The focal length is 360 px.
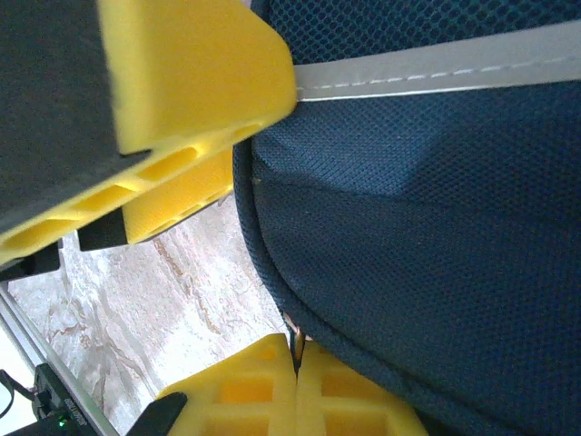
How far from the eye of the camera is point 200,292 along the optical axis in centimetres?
26.0

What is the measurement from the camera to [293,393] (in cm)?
6.3

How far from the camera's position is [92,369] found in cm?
37.5

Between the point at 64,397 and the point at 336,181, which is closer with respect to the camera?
the point at 336,181

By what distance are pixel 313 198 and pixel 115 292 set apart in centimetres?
31.1

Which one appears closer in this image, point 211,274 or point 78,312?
point 211,274

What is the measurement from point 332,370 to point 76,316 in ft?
1.358

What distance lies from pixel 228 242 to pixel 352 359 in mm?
177

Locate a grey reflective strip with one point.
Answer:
(436,68)

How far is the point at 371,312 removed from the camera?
7.6 centimetres

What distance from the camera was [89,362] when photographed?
1.242 feet

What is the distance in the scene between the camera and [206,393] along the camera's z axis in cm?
6.3

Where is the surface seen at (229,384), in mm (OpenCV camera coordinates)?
(-13, 34, 71)

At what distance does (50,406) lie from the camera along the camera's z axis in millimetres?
426

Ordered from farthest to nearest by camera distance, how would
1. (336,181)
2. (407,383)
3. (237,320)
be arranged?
(237,320) > (336,181) > (407,383)

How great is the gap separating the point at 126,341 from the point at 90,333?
7.7 centimetres

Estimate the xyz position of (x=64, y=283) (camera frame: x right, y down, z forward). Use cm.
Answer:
(-26.5, 7.7, 40.8)

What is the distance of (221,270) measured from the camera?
24.5 centimetres
